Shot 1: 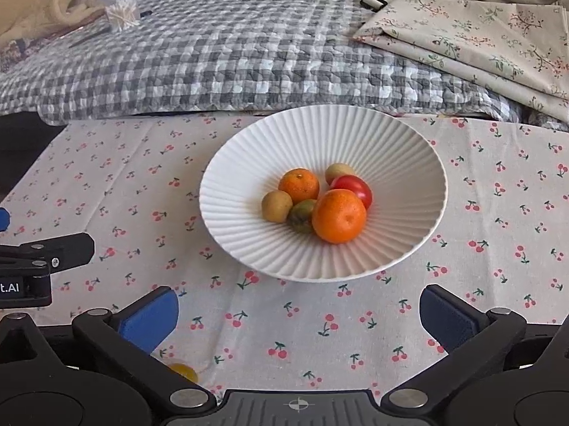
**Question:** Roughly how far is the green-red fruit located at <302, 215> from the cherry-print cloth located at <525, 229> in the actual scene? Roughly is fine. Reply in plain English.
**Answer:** ~21 cm

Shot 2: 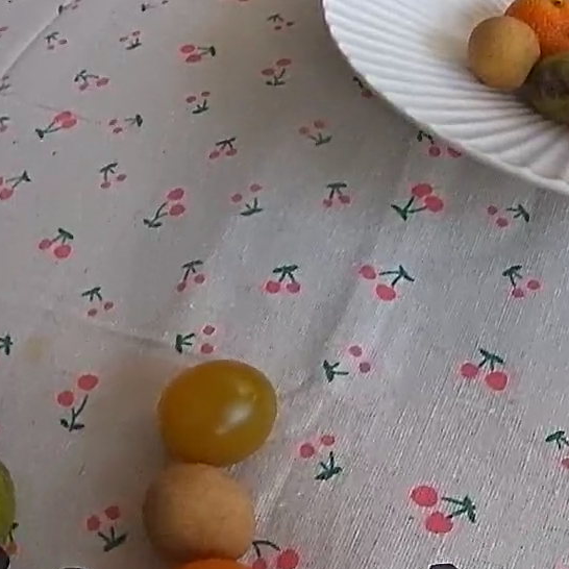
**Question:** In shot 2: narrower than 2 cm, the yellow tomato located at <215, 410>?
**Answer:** No

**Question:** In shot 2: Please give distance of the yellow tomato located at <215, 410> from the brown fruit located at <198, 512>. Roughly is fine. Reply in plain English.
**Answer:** Straight line: 3 cm.

